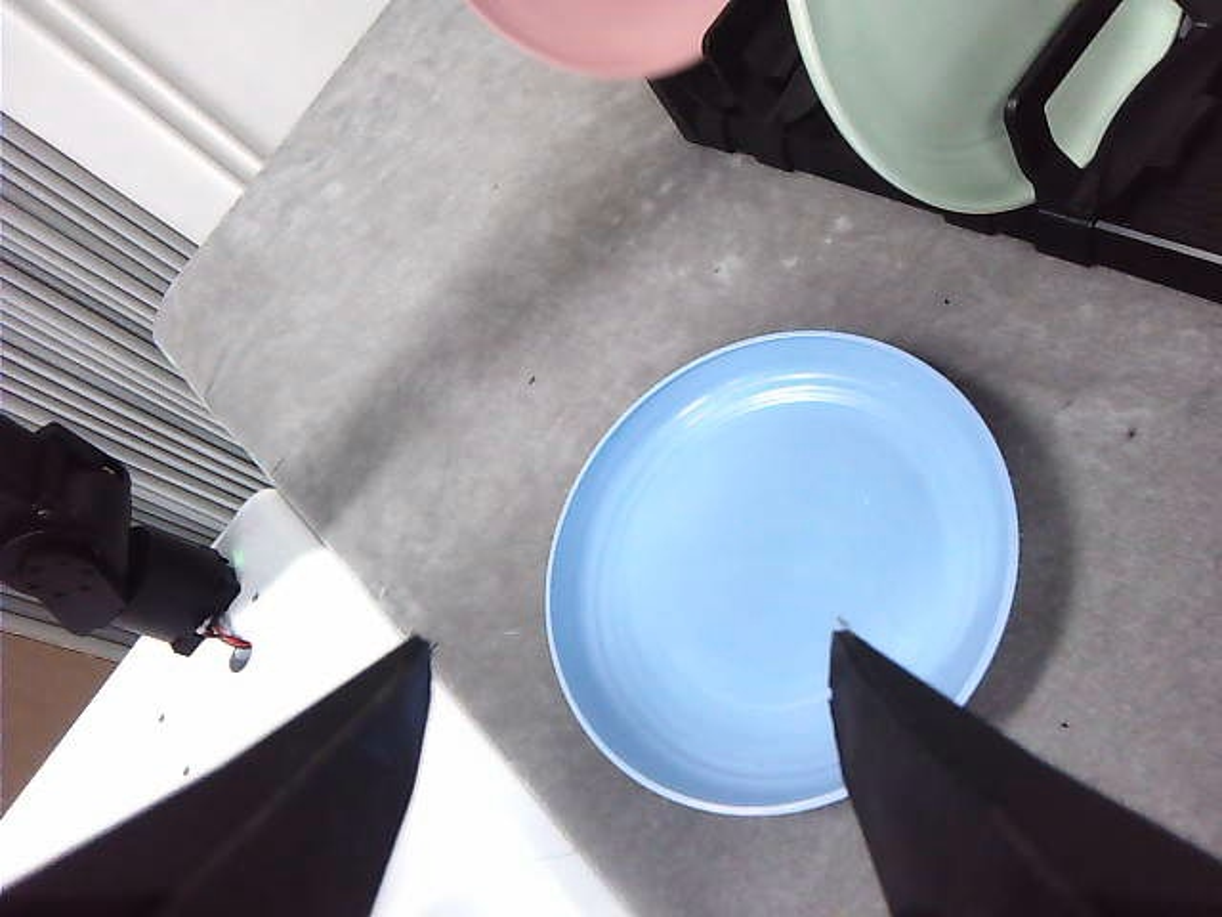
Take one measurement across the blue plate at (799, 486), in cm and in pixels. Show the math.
Real size ≈ 19.7 cm
Opposite edges: (581, 722), (976, 413)
Apparent size = √((976 - 581)² + (722 - 413)²) = 502 px
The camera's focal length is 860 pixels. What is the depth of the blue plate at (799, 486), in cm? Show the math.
Distance from the camera = focal length × real size / apparent size = 860 × 19.7 / 502 = 33.7 cm
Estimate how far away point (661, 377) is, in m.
0.443
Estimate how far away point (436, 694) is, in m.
0.434
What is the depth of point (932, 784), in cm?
8.7
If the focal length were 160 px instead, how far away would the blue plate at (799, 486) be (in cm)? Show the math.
Distance from the camera = focal length × real size / apparent size = 160 × 19.7 / 502 = 6.3 cm
